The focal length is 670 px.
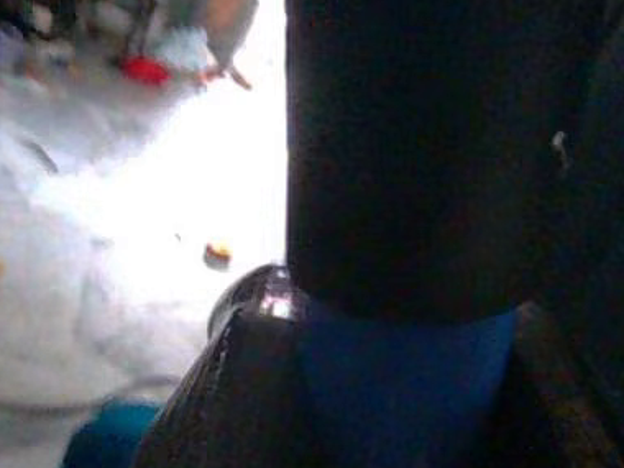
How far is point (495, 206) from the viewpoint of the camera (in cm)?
5.6

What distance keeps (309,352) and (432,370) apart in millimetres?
13

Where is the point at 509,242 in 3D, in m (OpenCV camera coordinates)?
(0.017, 0.001, 0.058)

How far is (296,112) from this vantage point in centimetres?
6.0

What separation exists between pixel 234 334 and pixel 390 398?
0.058ft

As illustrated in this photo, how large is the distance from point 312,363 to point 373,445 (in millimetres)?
10

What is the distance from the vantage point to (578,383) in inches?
2.66

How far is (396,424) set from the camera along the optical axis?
0.213ft

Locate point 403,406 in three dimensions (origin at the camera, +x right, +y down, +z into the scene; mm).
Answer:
(9, 16, 64)

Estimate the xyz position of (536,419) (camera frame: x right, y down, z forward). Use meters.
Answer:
(0.022, 0.018, 0.066)

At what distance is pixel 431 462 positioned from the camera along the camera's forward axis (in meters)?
0.068

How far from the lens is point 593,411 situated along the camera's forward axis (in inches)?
2.54

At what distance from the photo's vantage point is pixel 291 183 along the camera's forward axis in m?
0.062

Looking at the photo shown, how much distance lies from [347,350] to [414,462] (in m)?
0.015

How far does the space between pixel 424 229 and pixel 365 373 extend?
0.052ft

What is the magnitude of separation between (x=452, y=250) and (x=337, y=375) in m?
0.018

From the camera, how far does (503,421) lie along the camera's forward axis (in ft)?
0.230

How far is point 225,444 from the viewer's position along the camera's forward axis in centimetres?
6.0
